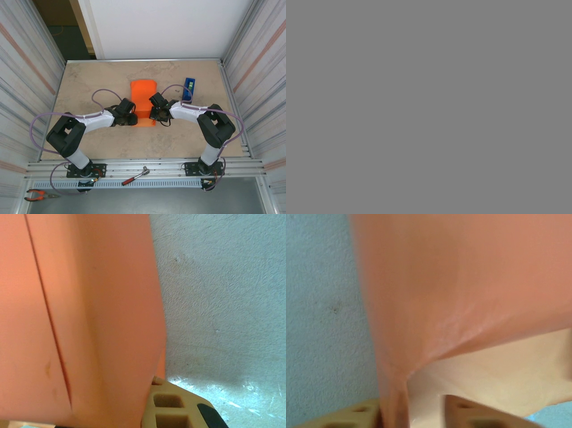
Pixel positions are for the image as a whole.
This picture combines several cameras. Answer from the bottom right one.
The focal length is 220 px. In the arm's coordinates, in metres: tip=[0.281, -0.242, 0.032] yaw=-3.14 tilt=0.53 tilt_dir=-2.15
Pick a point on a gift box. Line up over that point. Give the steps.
Gift box: pixel (501, 372)
Where the gripper would land: (404, 396)
Offset right in the picture: about 0.059 m
Offset up in the picture: about 0.008 m
Picture right, in the arm's axes = (cos(yaw), sin(yaw)) = (cos(-3.14), sin(-3.14)) = (-1.000, -0.002)
Picture up, in the arm's axes = (-sin(yaw), cos(yaw)) = (0.002, -1.000)
Move = offset right * picture right + offset up * picture up = 0.059 * (-1.000, -0.002) + 0.008 * (0.002, -1.000) = (-0.059, -0.008) m
Target = tip + move = (0.281, -0.242) + (-0.059, -0.008) = (0.222, -0.250) m
Length of the move = sqrt((-0.059)^2 + (-0.008)^2) = 0.060 m
Lined up to begin with (within 0.02 m)? 0.060 >= 0.02, so no
